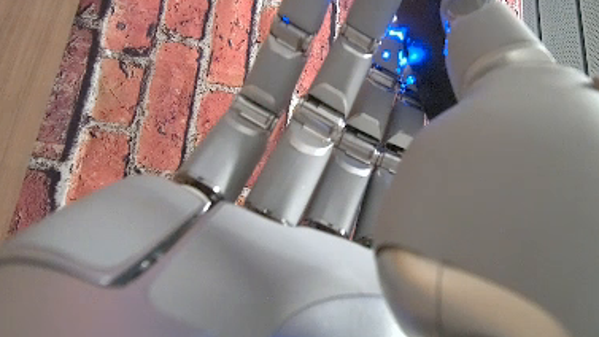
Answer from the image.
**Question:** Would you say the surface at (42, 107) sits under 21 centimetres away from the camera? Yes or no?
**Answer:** no

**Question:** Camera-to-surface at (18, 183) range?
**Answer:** 47.8 centimetres

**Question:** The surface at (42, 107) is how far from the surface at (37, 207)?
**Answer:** 11.4 centimetres

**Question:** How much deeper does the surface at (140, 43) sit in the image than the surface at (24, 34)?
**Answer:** 11.6 centimetres

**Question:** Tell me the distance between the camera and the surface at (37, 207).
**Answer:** 49.0 centimetres

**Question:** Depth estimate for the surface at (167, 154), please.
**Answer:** 52.6 centimetres

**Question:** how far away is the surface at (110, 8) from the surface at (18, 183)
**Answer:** 24.3 centimetres

